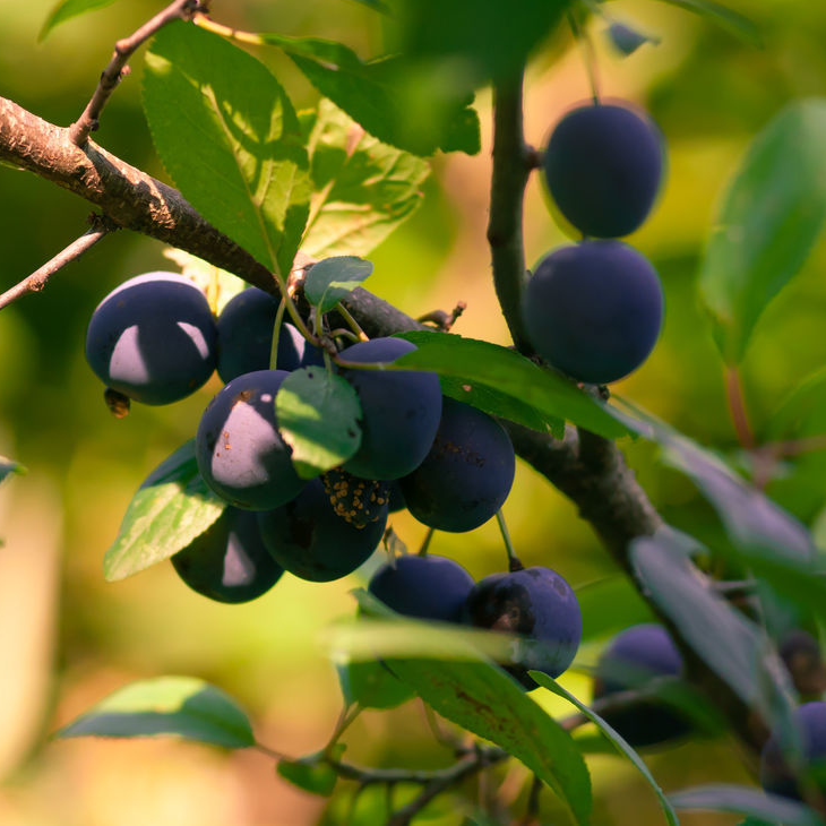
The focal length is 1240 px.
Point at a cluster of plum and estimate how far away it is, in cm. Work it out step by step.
Location: (343, 499)
Edge pixels: (100, 308), (578, 638)
Size in pixels = √((578 - 100)² + (638 - 308)²) = 581 px
Actual size ≈ 10.5 cm
Distance from the camera = focal length × actual size / size in pixels = 1240 × 10.5 / 581 = 22.4 cm
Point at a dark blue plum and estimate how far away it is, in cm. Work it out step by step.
Location: (594, 309)
Edge pixels: (578, 244), (611, 380)
Size in pixels = √((611 - 578)² + (380 - 244)²) = 140 px
Actual size ≈ 2.3 cm
Distance from the camera = focal length × actual size / size in pixels = 1240 × 2.3 / 140 = 20.4 cm
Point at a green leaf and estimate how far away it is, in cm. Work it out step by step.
Location: (229, 142)
Edge pixels: (169, 25), (290, 268)
Size in pixels = √((290 - 169)² + (268 - 25)²) = 271 px
Actual size ≈ 4.6 cm
Distance from the camera = focal length × actual size / size in pixels = 1240 × 4.6 / 271 = 21.0 cm
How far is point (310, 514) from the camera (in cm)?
22.1
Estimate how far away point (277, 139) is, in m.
0.209
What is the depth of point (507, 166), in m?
0.199
